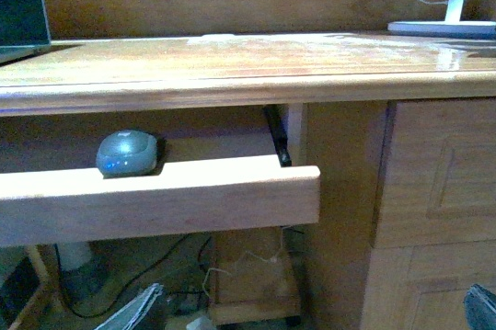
From the jaws, how far left or right is the drawer at (467, 167) (mm)? Digits only. Positive means right. -> +207
Tell me how much farther the gripper must advance to line up with the drawer at (467, 167). Give it in mm. Digits only. -> 324
